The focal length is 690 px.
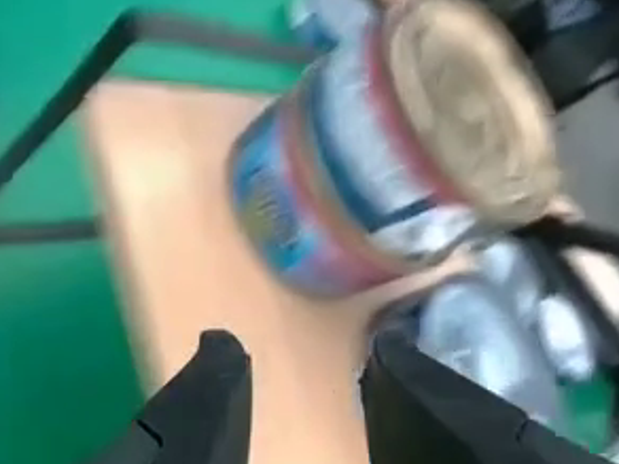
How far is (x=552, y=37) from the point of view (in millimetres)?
590

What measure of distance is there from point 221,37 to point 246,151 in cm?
4.1

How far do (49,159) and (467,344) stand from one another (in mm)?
250

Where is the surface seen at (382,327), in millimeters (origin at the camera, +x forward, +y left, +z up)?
(279, -28, -38)

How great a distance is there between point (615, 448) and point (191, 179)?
2.001 feet

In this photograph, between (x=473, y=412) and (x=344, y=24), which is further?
(x=344, y=24)

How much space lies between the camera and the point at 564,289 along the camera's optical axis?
0.764m

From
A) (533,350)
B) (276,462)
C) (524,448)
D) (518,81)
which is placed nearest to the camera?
(524,448)

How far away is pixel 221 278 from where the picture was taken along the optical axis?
0.776ft

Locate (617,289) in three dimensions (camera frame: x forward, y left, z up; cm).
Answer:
(88.2, -37.6, -7.1)

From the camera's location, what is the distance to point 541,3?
2.080 ft

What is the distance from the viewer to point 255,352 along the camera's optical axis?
9.23 inches

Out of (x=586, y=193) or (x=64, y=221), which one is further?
(x=586, y=193)

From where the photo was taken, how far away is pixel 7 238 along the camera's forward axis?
1.126ft

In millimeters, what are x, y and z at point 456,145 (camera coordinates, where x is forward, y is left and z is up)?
(209, -43, 26)

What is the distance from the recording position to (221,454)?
0.069 metres

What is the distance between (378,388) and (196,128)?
18.1 centimetres

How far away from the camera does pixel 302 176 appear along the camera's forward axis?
224 mm

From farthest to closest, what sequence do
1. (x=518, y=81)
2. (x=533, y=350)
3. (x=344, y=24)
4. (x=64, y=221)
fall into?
(x=344, y=24)
(x=64, y=221)
(x=533, y=350)
(x=518, y=81)

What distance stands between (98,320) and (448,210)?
0.745 ft

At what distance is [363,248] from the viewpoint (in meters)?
0.227

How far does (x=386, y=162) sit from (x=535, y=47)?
1.448ft
